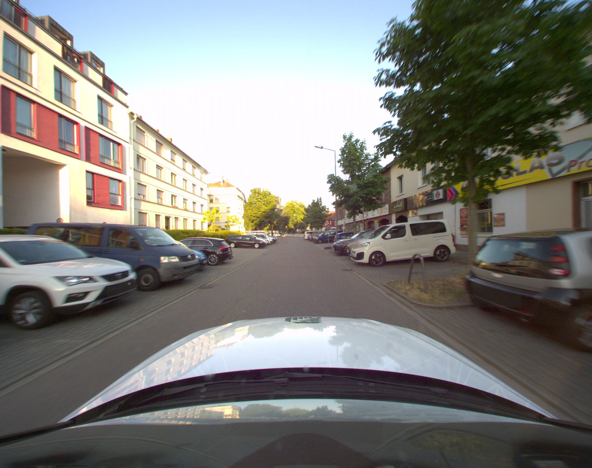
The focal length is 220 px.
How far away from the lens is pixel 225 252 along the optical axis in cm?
1163

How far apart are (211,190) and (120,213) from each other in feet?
167

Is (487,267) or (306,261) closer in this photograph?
(487,267)

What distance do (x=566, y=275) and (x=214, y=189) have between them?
7415cm

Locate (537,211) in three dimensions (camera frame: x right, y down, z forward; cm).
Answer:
(913, -79, 852)

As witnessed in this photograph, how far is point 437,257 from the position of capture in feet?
32.6

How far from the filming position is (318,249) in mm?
21827

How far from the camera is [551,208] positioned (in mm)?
8058

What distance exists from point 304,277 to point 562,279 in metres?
5.93

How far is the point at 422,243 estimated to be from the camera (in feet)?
32.6

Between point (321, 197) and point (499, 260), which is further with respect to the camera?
point (321, 197)

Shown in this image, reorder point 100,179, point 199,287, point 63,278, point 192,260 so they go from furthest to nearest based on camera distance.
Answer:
point 100,179, point 192,260, point 199,287, point 63,278

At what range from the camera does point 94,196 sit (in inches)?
731

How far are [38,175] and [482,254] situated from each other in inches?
1019

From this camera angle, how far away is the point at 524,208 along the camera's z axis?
356 inches

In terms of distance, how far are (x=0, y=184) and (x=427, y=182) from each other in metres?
21.8

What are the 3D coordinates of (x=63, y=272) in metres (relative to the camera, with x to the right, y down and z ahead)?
(-4.29, 0.71, 4.01)

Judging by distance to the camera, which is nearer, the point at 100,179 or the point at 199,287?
the point at 199,287

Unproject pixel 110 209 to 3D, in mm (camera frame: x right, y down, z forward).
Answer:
(-17095, -2045, 19970)

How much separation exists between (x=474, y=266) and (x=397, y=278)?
2.93m

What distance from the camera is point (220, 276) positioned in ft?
28.5

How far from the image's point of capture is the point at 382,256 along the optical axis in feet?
32.6

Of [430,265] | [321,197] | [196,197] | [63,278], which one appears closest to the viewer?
[63,278]
